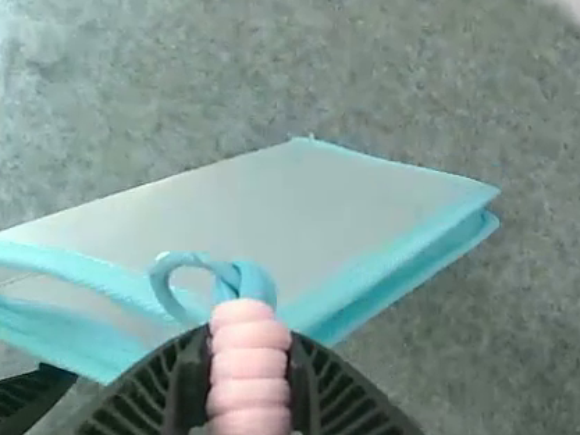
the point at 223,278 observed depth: 14.6 cm
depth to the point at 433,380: 33.9 cm
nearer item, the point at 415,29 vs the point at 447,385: the point at 447,385
